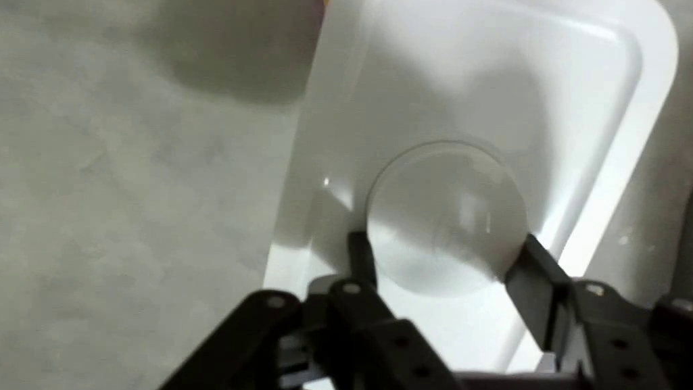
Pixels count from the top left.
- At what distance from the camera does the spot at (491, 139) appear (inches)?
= 6.4
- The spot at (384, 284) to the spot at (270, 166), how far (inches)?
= 9.4
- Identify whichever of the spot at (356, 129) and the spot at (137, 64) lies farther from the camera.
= spot at (137, 64)
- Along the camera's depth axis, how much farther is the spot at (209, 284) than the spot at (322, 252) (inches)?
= 10.5
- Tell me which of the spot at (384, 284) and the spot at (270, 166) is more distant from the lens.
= spot at (270, 166)
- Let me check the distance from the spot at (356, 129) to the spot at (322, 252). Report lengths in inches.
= 1.9
